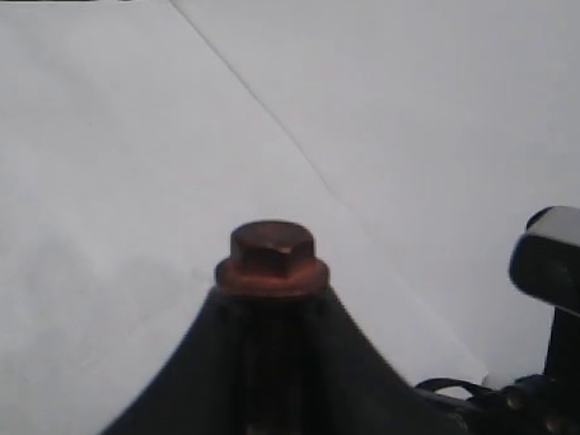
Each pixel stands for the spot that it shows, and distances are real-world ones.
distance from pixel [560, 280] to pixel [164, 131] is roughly 439 mm
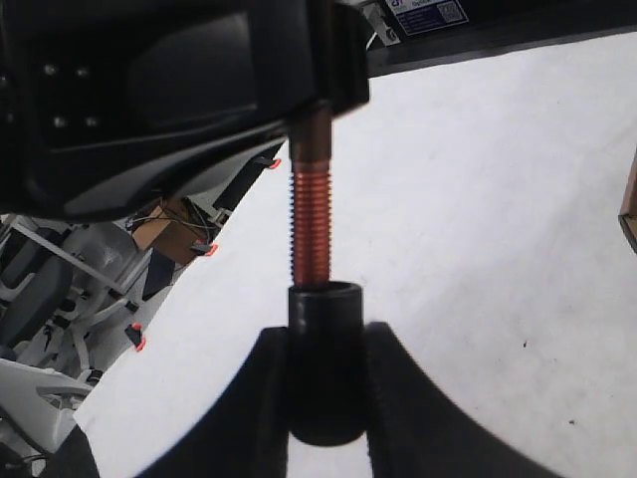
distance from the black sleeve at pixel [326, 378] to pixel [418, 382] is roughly 22 mm
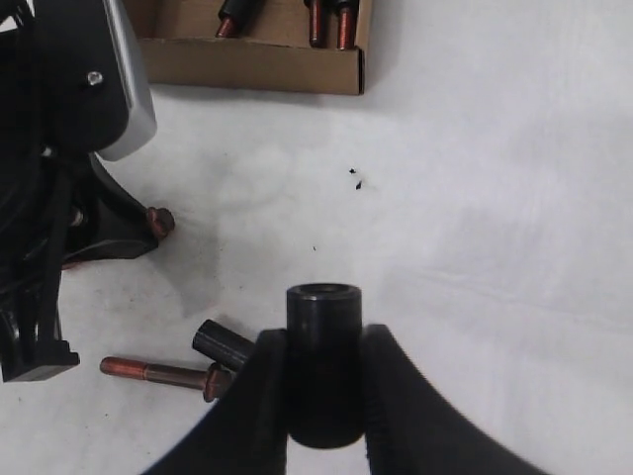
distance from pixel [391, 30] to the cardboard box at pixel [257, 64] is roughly 91 mm
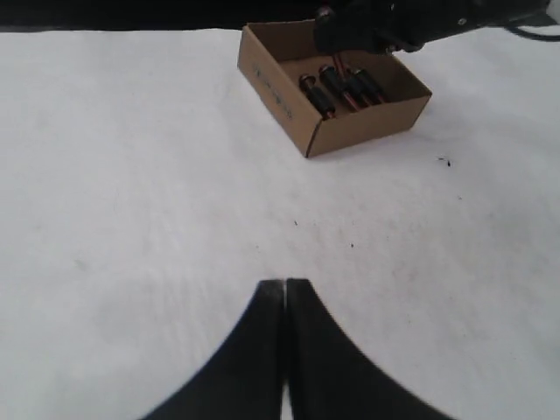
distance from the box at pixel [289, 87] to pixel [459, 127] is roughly 230 mm
